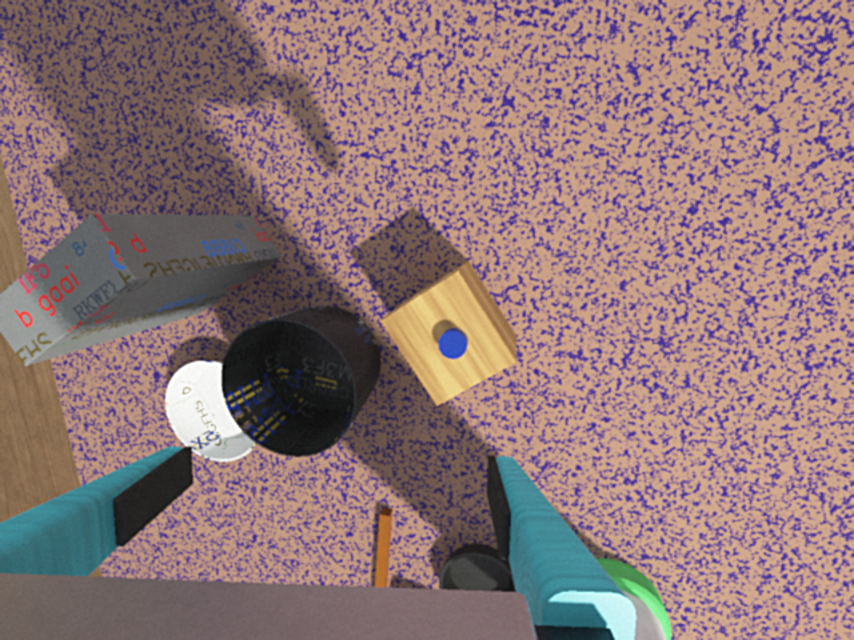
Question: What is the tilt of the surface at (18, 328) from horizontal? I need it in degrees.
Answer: 0°

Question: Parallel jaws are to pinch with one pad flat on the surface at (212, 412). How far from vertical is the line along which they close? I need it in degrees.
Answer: 0°

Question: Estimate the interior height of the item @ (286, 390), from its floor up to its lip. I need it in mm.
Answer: 65 mm

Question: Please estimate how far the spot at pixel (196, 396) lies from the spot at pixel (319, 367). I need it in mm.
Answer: 111 mm

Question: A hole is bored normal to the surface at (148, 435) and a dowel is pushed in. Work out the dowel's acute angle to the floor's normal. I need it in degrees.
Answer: 0°

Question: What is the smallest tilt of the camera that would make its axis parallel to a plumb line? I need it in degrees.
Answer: 16°

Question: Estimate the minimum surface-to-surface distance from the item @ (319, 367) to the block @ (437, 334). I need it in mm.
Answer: 30 mm

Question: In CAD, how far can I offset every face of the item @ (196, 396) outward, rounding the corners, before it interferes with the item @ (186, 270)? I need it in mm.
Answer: 33 mm

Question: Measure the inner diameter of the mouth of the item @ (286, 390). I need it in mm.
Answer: 88 mm

